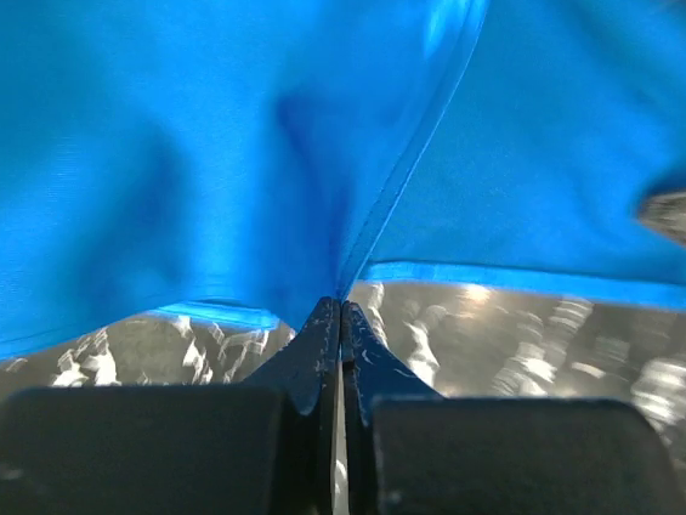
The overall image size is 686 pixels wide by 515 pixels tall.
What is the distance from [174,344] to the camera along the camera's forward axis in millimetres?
202

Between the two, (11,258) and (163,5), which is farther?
(11,258)

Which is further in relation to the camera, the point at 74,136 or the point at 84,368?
the point at 84,368

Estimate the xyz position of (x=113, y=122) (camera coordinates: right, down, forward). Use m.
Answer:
(-0.077, -0.046, 0.159)

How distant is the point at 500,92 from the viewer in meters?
0.169

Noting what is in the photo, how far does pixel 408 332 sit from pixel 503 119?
10.2 centimetres

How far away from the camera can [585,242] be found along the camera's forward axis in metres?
0.201

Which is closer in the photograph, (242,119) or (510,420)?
(510,420)

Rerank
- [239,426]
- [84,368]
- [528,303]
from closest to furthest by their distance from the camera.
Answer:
1. [239,426]
2. [84,368]
3. [528,303]

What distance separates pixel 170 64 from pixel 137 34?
13 mm

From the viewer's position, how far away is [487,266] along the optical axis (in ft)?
0.670

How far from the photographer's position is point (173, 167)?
16.7 cm

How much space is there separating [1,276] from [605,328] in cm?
26.9

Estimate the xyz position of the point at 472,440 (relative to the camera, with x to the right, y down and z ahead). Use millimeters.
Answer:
(9, 13, 33)

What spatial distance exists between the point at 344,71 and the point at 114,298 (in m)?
0.120

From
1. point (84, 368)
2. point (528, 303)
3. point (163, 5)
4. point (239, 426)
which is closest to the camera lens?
point (239, 426)

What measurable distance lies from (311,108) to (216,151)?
0.037m

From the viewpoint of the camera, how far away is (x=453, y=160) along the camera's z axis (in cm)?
17.9

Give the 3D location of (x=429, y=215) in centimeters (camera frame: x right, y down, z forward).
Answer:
(3.4, -1.7, 18.8)

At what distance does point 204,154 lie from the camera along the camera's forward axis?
16.7 centimetres

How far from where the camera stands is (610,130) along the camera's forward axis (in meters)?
0.177

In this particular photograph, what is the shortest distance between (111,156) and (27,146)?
26 millimetres

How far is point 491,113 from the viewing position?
0.172 metres
